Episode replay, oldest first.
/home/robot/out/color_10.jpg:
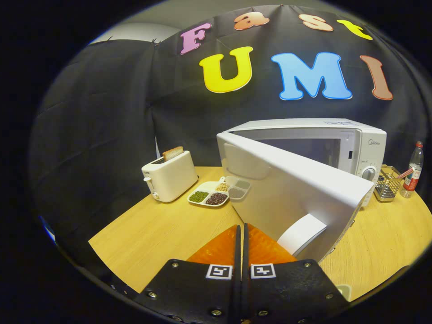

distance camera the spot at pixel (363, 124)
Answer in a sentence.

The spot at pixel (363, 124) has a depth from the camera of 240 millimeters.

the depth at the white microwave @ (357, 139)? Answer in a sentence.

From the look of it, the white microwave @ (357, 139) is 194 millimeters from the camera.

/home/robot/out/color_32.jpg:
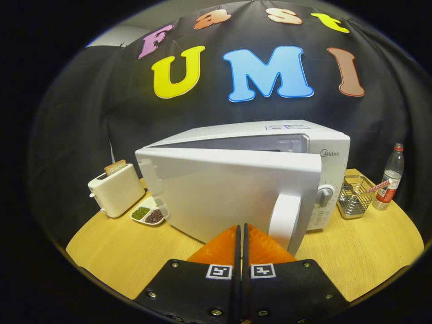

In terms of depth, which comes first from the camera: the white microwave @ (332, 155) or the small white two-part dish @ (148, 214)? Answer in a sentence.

Measured from the camera, the closer of the white microwave @ (332, 155) and the small white two-part dish @ (148, 214) is the white microwave.

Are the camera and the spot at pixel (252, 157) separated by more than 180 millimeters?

No

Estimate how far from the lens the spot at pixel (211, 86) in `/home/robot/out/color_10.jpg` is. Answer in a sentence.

The photo places the spot at pixel (211, 86) in `/home/robot/out/color_10.jpg` at a depth of 714 millimeters.

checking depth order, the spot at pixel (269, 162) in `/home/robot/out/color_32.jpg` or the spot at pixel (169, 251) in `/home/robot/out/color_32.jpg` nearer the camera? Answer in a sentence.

Depth-wise, of the spot at pixel (269, 162) in `/home/robot/out/color_32.jpg` and the spot at pixel (169, 251) in `/home/robot/out/color_32.jpg`, the nearer is the spot at pixel (269, 162) in `/home/robot/out/color_32.jpg`.

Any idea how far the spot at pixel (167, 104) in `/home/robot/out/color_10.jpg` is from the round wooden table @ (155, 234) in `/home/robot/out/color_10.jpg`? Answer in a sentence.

A string stretched from the spot at pixel (167, 104) in `/home/robot/out/color_10.jpg` to the round wooden table @ (155, 234) in `/home/robot/out/color_10.jpg` would measure 839 millimeters.

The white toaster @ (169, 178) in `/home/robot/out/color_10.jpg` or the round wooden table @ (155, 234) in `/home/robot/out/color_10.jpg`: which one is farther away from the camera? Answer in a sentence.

Of the two, the white toaster @ (169, 178) in `/home/robot/out/color_10.jpg` and the round wooden table @ (155, 234) in `/home/robot/out/color_10.jpg`, the farther is the white toaster.

